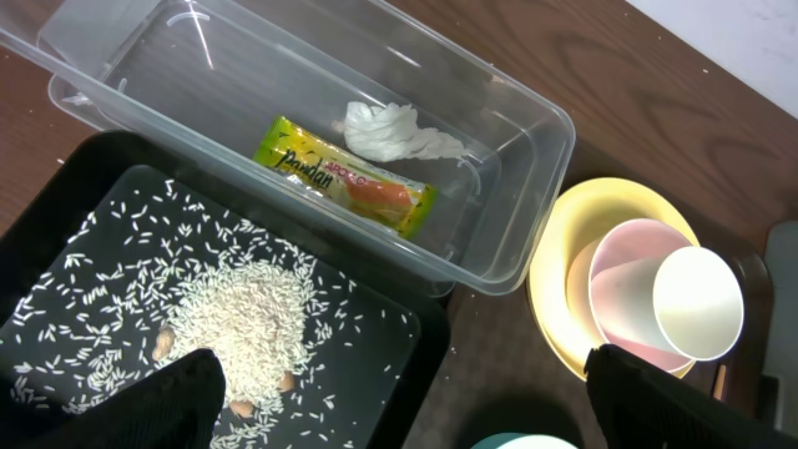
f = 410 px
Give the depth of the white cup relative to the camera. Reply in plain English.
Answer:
Somewhere near 27.4cm.
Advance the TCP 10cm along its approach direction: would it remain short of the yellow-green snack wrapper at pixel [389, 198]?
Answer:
Yes
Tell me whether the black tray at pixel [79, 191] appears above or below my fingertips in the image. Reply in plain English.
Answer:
In the image, the black tray at pixel [79, 191] is above the fingertips.
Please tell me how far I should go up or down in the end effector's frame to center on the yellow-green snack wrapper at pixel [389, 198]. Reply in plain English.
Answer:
Go 4.6cm down.
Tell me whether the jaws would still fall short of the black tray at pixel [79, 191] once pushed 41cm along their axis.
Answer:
No
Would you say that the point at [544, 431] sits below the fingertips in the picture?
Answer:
Yes.
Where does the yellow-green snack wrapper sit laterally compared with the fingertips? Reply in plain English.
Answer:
Roughly 1.0cm left for the yellow-green snack wrapper.
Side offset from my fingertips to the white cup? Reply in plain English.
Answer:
For the white cup: 18.0cm right.
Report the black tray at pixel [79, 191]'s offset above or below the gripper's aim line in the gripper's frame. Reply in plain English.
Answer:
It's 2.5cm down.
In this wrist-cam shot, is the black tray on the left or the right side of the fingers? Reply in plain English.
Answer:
Confirmed: left.
